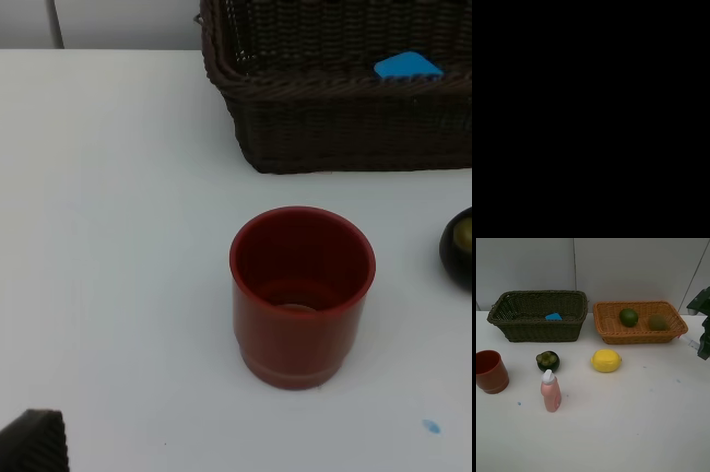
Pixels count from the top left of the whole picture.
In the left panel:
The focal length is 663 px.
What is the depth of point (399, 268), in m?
0.475
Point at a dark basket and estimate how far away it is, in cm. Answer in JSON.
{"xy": [385, 124], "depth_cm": 49.1}
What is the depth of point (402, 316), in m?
0.448
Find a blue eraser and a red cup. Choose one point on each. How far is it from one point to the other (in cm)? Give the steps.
Blue eraser: pixel (406, 66), depth ≈ 59.3 cm
Red cup: pixel (303, 296), depth ≈ 43.7 cm
Difference across the image ≈ 22.1 cm
Depth difference = 59.3 - 43.7 = 15.6 cm
Total distance = sqrt(difference across the image^2 + depth difference^2) = sqrt(22.1^2 + 15.6^2) = 27.1 cm
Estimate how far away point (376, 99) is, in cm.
46.0
